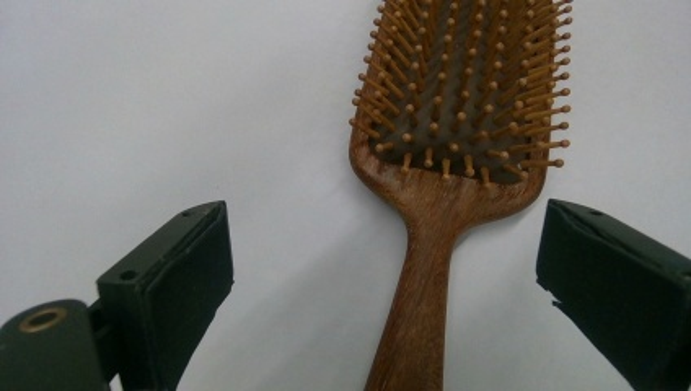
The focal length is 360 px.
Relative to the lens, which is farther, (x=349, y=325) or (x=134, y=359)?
(x=349, y=325)

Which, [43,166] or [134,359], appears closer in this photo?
[134,359]

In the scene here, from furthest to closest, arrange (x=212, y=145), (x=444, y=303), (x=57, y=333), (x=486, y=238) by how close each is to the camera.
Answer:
1. (x=212, y=145)
2. (x=486, y=238)
3. (x=444, y=303)
4. (x=57, y=333)

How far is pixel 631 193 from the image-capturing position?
5.98 inches

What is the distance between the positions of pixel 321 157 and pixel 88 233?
0.368 feet

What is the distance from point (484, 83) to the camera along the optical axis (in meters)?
0.140

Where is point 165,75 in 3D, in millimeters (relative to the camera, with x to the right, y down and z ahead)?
(-97, -64, 189)

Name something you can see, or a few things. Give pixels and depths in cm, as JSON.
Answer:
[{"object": "handle", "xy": [424, 277], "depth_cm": 12.9}]

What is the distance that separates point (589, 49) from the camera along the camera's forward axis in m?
0.179

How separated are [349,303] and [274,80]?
117 mm

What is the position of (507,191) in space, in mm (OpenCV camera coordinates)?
(64, -2, 139)

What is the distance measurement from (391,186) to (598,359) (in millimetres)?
101

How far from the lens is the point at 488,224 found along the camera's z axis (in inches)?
5.94

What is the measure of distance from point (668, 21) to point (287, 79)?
0.198 metres

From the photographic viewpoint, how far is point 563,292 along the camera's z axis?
86mm

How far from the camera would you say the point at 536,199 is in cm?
14.1

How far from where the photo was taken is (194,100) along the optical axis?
0.182m

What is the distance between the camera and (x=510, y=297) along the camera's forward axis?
140 mm
